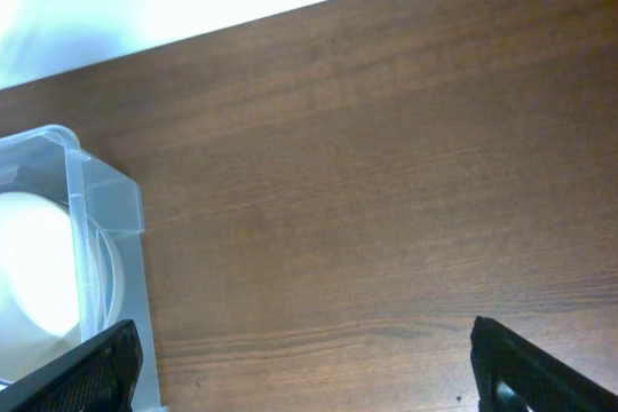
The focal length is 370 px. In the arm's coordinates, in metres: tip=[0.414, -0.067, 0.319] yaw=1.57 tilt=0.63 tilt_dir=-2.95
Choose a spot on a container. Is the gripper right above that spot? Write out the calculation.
Container: at (34, 161)
Going straight down, the gripper lands at: (340, 291)
Error right in the image ≈ -0.314 m
Error up in the image ≈ 0.133 m
Image right, in the arm's axes = (cos(yaw), sin(yaw)) = (cos(1.57), sin(1.57)) = (0.001, 1.000)
Image up, in the arm's axes = (-sin(yaw), cos(yaw)) = (-1.000, 0.001)
Move = error right × image right + error up × image up = -0.314 × (0.001, 1.000) + 0.133 × (-1.000, 0.001) = (-0.133, -0.314) m
Goal = tip + move = (0.414, -0.067) + (-0.133, -0.314) = (0.281, -0.381) m
Distance to move = √((-0.133)² + (-0.314)²) = 0.341 m
Lined up (within 0.02 m)? 0.341 ≥ 0.02, so no
